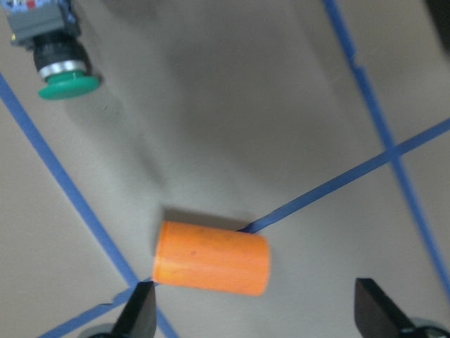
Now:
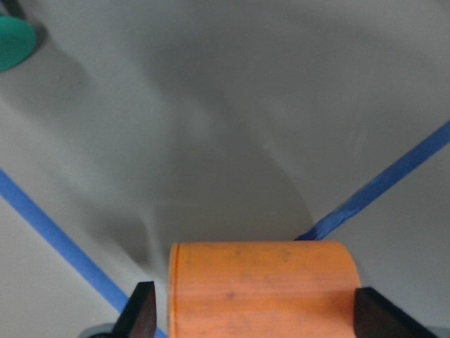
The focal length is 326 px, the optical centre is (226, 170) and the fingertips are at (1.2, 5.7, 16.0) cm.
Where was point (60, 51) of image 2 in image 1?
[109, 91]
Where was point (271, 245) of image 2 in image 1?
[221, 230]
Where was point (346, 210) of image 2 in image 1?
[272, 217]
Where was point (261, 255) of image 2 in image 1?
[214, 234]
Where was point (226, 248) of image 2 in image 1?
[194, 227]
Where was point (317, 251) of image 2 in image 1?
[247, 237]
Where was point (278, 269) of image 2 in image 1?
[223, 243]
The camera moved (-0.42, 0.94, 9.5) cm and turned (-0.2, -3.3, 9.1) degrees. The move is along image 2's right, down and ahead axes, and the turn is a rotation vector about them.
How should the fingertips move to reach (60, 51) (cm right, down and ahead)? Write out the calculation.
Match in image 1: (109, 91)
Lens distortion: small
With the camera's turn undone = (109, 91) rotated by (0.2, 3.3, -9.1) degrees = (119, 109)
Disparity in x = 119 - 60 = 59 px
Pixels from centre = 119 - 226 = -107 px
Depth = (focal length * move right - pixels from centre * move ahead) / disparity = (326 * (-0.42) - (-107) * 9.5) / 59 = (-136.92 - (-1016.5)) / 59 = 879.58 / 59 = 14.9 cm
Right of the camera = (x - centre x) * depth / focal length = (60 - 226) * 14.9 / 326 = -7.6 cm
Down from the camera = (y - centre y) * depth / focal length = (51 - 170) * 14.9 / 326 = -5.4 cm
Offset = (right, down, depth) - fingertips = (-7.6, -5.4, 14.9) - (1.2, 5.7, 16.0) = (-8.8, -11.1, -1.1) cm
Would closing now pinch that exact spot? no
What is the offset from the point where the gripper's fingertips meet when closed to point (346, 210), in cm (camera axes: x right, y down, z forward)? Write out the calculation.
Match in image 1: (272, 217)
Lens distortion: small
With the camera's turn undone = (272, 217) rotated by (0.2, 3.3, -9.1) degrees = (298, 207)
Disparity in x = 298 - 346 = -48 px
Pixels from centre = 298 - 226 = 72 px
Depth = (focal length * move right - pixels from centre * move ahead) / disparity = (326 * (-0.42) - 72 * 9.5) / (-48) = (-136.92 - 684) / (-48) = -820.92 / (-48) = 17.1 cm
Right of the camera = (x - centre x) * depth / focal length = (346 - 226) * 17.1 / 326 = 6.3 cm
Down from the camera = (y - centre y) * depth / focal length = (210 - 170) * 17.1 / 326 = 2.1 cm
Offset = (right, down, depth) - fingertips = (6.3, 2.1, 17.1) - (1.2, 5.7, 16.0) = (5.1, -3.6, 1.1) cm
Would closing now pinch that exact spot? no
